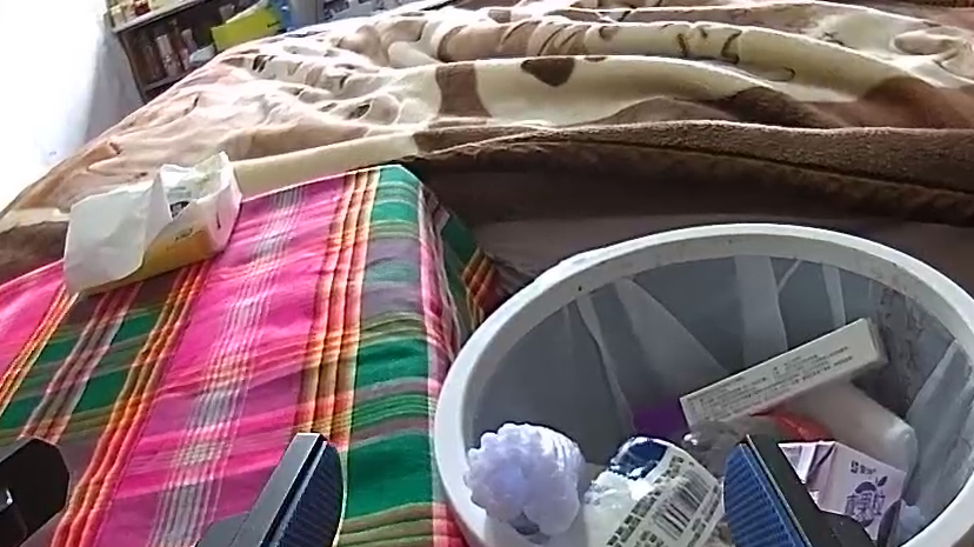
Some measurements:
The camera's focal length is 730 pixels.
Toward the pale lilac ball, the long white box at (x=785, y=371) must move in the image in this vertical direction: down.
The long white box at (x=785, y=371) is the target; the vertical direction the small carton at (x=855, y=477) needs to travel in the image is up.
Vertical direction of the small carton at (x=855, y=477) from the round white trash bin at (x=732, y=241) in the frame: down
Given the location of the long white box at (x=785, y=371), the move that brings the barcoded bottle at (x=655, y=512) there in camera terms is 80mm right, 34mm up and 93mm forward.
Horizontal move in the image needed to bring the small carton at (x=855, y=477) to the barcoded bottle: left.
If the robot picked up the long white box at (x=785, y=371), it would carry it to the pale lilac ball by moving it to the left in the frame.
the depth move for the round white trash bin at (x=732, y=241) to reach the barcoded bottle, relative to the camera, is closer
